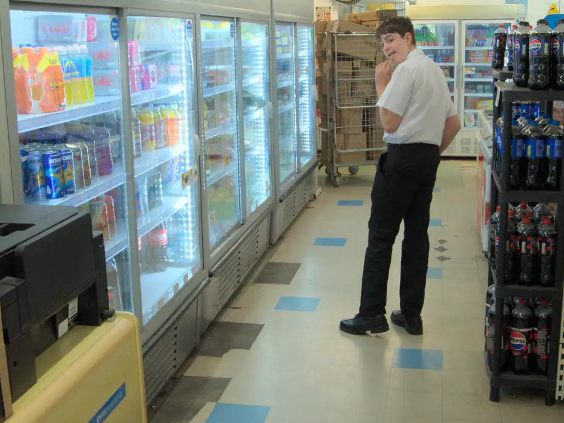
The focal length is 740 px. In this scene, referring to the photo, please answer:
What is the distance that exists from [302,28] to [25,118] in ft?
18.6

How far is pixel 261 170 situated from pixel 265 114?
1.59ft

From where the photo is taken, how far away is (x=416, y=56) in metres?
4.18

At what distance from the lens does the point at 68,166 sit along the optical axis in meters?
2.91

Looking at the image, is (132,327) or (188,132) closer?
(132,327)

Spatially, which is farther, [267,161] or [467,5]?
[467,5]

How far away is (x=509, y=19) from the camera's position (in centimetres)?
1082

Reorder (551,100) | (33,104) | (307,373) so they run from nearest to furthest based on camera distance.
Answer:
1. (33,104)
2. (551,100)
3. (307,373)

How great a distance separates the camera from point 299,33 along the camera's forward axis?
7744mm

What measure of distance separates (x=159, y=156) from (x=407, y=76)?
141 cm

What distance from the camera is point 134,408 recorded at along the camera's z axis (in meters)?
2.06

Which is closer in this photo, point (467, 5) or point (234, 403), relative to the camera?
point (234, 403)

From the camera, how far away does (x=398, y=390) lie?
12.5ft

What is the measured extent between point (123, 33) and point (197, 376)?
1857 millimetres

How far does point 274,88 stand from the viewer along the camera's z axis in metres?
6.46

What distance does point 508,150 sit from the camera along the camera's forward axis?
3355mm

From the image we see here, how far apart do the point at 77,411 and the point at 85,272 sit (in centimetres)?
37

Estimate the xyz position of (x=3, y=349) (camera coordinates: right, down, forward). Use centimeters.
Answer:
(-56, 28, 150)

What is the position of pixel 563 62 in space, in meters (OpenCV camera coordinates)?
(1.24, -0.66, 3.27)

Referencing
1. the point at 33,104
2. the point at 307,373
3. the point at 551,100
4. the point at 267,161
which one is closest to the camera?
the point at 33,104

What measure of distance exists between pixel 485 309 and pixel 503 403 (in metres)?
0.84

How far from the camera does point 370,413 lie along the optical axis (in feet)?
11.8

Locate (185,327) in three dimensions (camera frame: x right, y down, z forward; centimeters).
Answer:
(-53, 64, 410)
